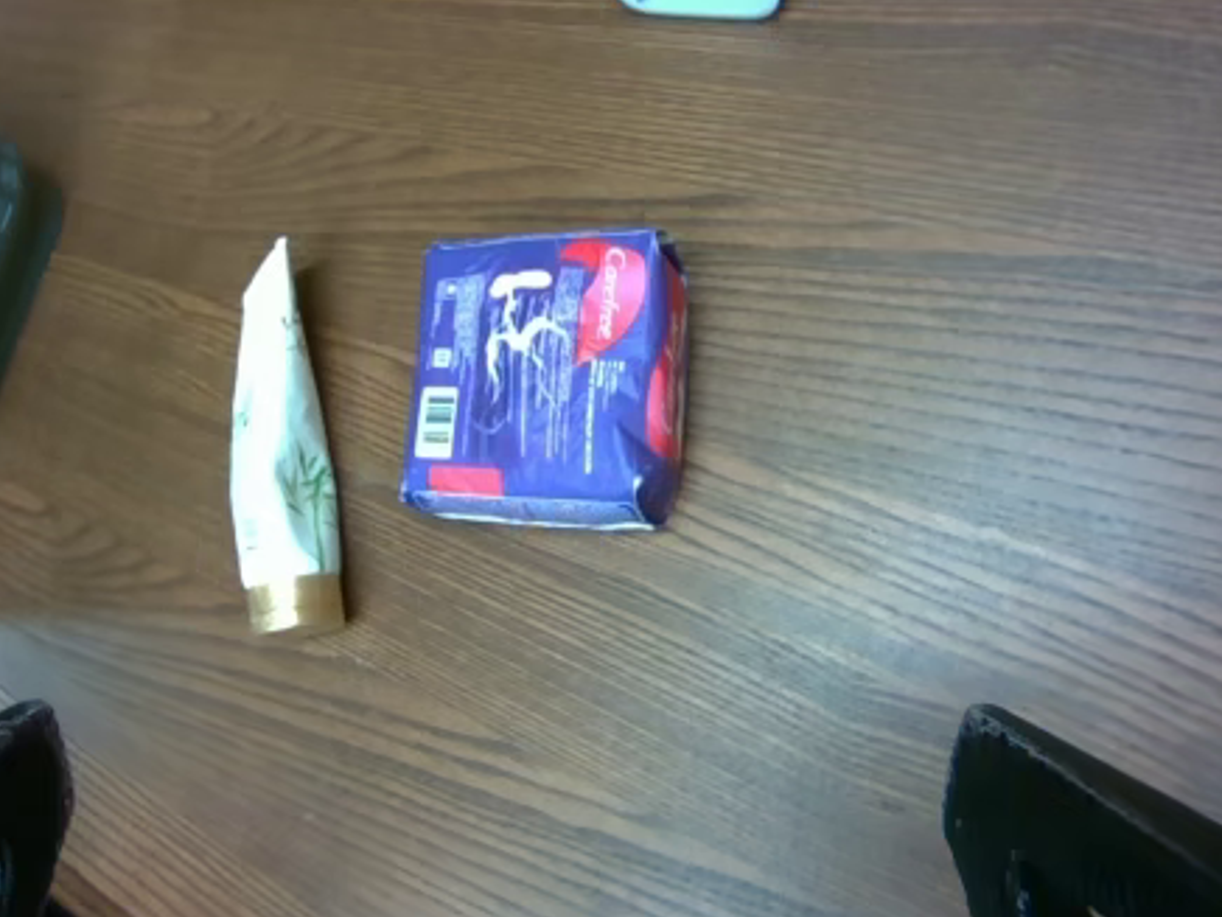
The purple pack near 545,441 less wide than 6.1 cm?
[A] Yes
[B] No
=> B
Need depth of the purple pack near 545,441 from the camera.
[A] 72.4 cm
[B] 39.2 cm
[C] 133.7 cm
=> B
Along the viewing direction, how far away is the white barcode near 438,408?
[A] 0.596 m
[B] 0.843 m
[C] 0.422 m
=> C
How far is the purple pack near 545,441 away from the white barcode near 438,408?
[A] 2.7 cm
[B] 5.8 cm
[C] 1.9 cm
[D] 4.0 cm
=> B
